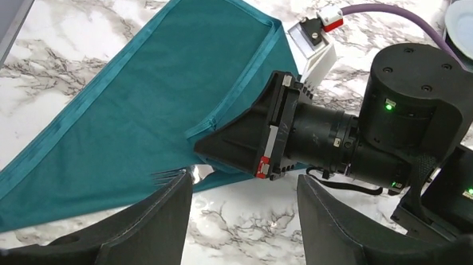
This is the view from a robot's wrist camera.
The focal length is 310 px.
> the teal napkin at pixel (143,100) less than 14 centimeters from the end effector fingertips
[A] Yes
[B] No
B
